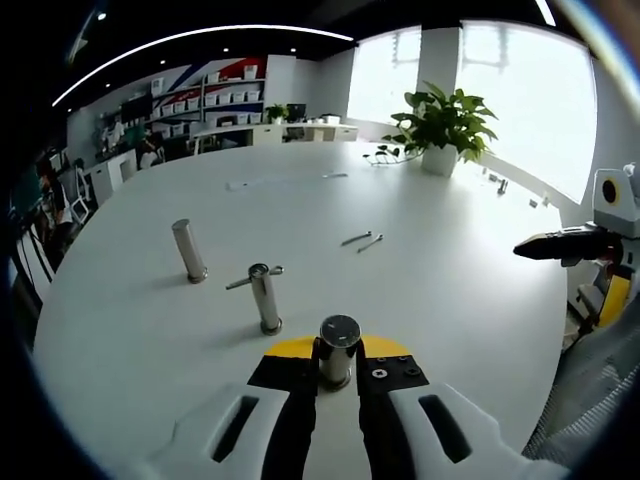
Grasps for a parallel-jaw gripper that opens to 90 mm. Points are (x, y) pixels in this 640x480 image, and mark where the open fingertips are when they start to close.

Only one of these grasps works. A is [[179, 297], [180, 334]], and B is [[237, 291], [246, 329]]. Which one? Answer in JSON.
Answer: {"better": "B", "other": "misses"}

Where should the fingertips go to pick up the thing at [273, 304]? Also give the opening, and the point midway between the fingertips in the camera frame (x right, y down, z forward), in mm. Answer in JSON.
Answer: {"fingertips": [[230, 296], [293, 311]], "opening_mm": 49, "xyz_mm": [-52, 42, 139]}

